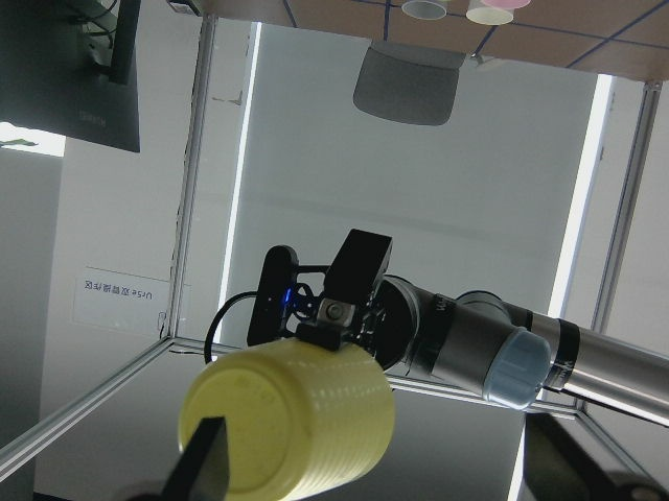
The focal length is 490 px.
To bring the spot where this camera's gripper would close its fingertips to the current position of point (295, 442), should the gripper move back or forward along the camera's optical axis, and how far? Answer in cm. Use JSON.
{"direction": "forward", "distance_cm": 3.7}

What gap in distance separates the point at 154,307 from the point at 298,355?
2556mm

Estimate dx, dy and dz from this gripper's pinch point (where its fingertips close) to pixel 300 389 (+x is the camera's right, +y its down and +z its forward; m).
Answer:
(-0.027, 0.002, 0.047)

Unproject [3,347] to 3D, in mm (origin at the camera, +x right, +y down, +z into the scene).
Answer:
(-1851, 538, 2688)

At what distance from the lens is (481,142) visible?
2.40 metres

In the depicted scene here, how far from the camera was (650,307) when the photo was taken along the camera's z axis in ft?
7.85

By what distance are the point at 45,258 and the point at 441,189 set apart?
6.970 feet

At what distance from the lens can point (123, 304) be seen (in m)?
2.60

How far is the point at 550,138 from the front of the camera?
2.38 meters

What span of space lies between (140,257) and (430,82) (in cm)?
168.7

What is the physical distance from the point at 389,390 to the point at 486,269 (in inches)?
91.75

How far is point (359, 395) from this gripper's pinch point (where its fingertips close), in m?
0.09

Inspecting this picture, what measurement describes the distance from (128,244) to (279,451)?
8.514 ft

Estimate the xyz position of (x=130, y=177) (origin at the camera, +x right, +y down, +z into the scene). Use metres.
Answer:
(-1.066, -0.375, 2.509)

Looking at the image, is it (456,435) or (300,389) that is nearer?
(300,389)

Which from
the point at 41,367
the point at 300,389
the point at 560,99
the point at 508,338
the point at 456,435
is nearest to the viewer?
the point at 300,389

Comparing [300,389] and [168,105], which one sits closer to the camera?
[300,389]

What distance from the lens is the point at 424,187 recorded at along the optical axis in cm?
245.4

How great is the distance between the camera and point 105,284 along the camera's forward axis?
259.3 cm

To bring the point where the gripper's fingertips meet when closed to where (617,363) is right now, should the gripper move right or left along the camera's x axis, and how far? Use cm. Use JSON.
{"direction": "right", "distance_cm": 29.6}

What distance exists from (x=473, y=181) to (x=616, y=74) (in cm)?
117.9

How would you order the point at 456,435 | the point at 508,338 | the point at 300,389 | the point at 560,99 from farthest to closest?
the point at 456,435 → the point at 560,99 → the point at 508,338 → the point at 300,389

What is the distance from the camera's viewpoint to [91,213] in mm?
2549

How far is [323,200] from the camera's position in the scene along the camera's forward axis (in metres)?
2.50

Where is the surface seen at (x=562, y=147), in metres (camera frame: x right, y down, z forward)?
(1.108, -0.505, 2.381)

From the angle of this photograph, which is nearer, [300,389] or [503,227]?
[300,389]

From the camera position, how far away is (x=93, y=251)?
8.446 ft
